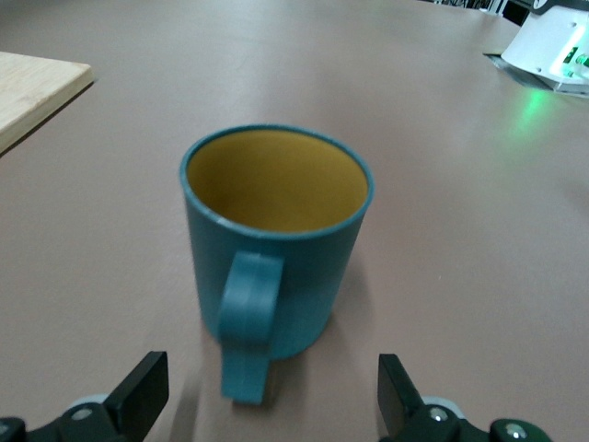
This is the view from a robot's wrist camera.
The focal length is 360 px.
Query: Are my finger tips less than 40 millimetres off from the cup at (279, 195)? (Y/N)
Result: N
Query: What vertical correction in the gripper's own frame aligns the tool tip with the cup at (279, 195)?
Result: 75 millimetres up
